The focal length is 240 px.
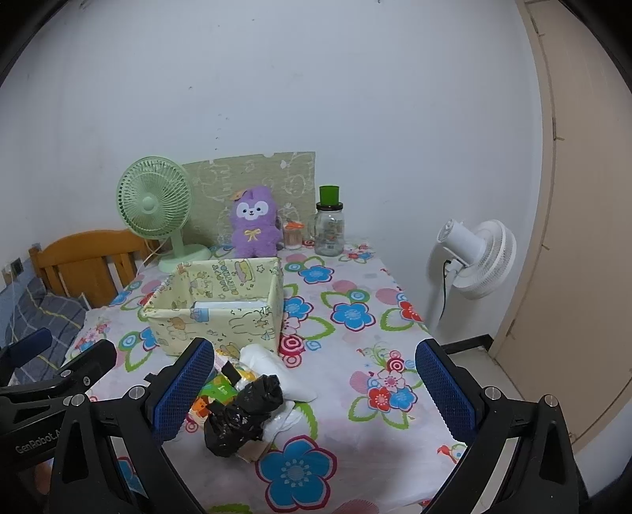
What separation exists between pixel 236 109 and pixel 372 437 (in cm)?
82.9

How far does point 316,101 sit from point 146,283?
0.72 m

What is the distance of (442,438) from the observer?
20.9 cm

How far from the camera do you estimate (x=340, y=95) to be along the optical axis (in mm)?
602

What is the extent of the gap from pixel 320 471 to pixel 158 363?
0.980 ft

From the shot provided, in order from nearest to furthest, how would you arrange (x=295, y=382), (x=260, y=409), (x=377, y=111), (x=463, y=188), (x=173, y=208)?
(x=260, y=409)
(x=295, y=382)
(x=173, y=208)
(x=377, y=111)
(x=463, y=188)

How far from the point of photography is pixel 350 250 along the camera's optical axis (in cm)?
71.3

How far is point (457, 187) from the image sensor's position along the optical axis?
29.95 inches

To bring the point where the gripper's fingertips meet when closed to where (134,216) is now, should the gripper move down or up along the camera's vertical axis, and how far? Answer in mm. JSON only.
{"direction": "up", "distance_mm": 176}

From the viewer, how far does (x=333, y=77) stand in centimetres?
57.0

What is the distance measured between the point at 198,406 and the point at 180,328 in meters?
0.12

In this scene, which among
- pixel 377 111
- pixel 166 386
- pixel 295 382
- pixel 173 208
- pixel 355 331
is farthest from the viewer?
pixel 377 111

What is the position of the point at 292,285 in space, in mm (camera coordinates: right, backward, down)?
(-49, -539, 33)

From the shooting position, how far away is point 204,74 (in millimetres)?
515

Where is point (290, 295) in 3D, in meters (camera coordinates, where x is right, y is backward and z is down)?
(-0.048, -0.502, 0.052)

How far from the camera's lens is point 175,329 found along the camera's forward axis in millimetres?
304

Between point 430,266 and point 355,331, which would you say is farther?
point 430,266

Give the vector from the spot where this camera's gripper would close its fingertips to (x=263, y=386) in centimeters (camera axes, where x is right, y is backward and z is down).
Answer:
(-5.2, -9.3, 8.0)

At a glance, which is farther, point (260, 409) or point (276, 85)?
point (276, 85)

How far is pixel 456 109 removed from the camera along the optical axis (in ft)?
2.04

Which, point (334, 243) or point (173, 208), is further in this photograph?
point (334, 243)

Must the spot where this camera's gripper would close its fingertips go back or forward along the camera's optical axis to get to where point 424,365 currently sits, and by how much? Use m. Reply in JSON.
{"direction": "back", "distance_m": 0.032}

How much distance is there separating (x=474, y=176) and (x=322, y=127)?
60.9 cm

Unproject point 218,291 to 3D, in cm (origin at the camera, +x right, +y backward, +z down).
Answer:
(-18.7, -44.9, 4.0)

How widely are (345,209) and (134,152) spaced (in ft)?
2.51

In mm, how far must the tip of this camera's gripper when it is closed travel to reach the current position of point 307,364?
233

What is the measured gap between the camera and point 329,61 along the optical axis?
54.2cm
